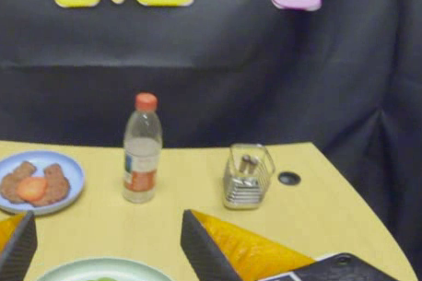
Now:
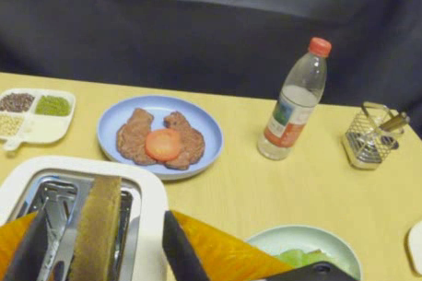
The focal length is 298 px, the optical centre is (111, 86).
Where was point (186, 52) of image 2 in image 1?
[83, 109]
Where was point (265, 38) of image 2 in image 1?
[156, 90]
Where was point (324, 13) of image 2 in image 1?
[214, 59]
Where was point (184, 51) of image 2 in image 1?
[81, 108]
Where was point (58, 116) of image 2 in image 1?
out of view
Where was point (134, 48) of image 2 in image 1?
[38, 109]
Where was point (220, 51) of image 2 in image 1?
[114, 106]
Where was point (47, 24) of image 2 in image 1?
out of view
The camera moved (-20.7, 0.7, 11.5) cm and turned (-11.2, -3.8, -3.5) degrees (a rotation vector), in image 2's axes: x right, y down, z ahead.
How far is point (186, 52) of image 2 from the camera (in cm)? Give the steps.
Same point in image 1: (83, 109)
Lens distortion: too large to triangulate
Depth ≈ 70.7 cm
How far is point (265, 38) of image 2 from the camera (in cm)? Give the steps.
Same point in image 1: (156, 90)
Lens distortion: too large to triangulate
Depth ≈ 66.0 cm
